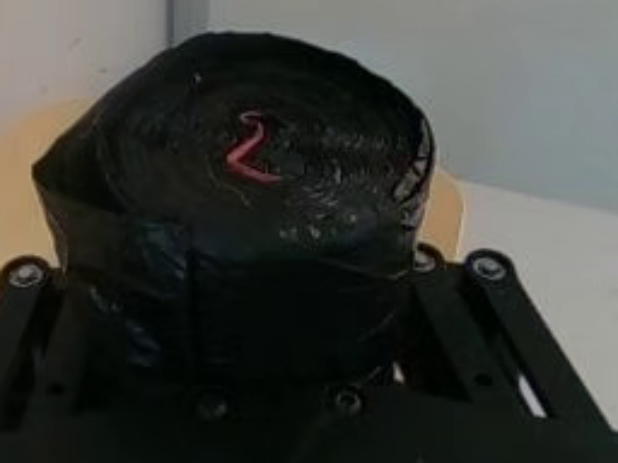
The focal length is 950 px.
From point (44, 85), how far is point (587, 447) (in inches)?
22.47

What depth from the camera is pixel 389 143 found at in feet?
0.49

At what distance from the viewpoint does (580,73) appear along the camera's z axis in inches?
31.28

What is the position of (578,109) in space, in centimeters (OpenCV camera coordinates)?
(22.5, -10.4, 81.0)

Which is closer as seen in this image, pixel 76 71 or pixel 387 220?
pixel 387 220

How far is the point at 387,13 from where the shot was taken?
2.632 feet

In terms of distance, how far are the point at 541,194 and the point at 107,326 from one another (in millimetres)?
741

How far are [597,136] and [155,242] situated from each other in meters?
0.73

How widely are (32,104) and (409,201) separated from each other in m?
0.55

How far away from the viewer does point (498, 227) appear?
2.440ft

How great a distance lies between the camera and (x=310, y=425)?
14.5cm

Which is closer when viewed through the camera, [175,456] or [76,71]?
[175,456]

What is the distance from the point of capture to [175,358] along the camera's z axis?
0.15 m

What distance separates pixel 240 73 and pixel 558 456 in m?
0.07

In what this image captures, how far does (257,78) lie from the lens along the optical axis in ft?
0.50

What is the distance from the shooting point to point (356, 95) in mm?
154

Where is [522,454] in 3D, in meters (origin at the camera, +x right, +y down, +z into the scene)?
(0.030, 0.032, 0.145)

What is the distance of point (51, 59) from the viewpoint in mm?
655

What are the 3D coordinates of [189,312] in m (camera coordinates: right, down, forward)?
(-0.018, 0.012, 0.143)
